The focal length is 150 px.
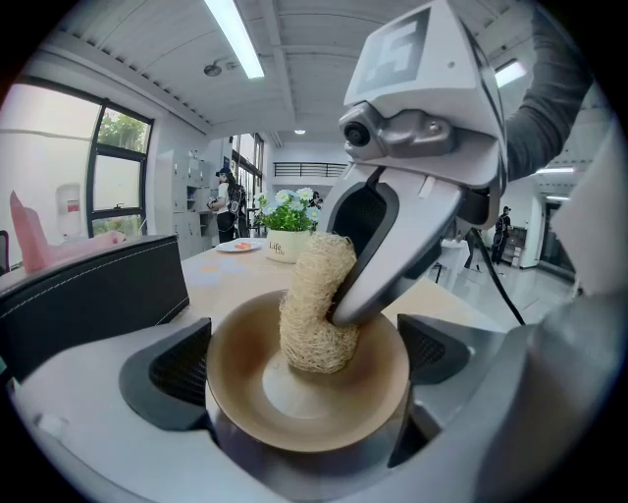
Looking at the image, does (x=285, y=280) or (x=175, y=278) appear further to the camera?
(x=285, y=280)

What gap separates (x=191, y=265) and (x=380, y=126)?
1.378ft

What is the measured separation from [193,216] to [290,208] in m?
2.410

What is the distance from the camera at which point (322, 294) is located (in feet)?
0.323

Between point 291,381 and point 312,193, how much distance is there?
1.062 feet

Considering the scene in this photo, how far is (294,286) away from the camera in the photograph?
0.102m

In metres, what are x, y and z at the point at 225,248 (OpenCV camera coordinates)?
(-0.271, -0.004, 0.445)

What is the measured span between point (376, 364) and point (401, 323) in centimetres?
3.3

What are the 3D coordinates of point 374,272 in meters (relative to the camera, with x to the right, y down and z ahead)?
(0.042, 0.015, 0.089)

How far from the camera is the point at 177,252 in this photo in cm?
15.1

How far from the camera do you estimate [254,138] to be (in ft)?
12.894

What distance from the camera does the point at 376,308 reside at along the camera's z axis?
0.096 meters

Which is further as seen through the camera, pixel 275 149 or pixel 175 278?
pixel 275 149

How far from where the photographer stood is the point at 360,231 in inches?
5.13

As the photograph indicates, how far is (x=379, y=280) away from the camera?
8.6 cm

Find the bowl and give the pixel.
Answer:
(246, 384)

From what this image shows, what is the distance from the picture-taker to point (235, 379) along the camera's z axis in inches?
2.50

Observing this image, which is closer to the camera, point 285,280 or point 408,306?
point 408,306
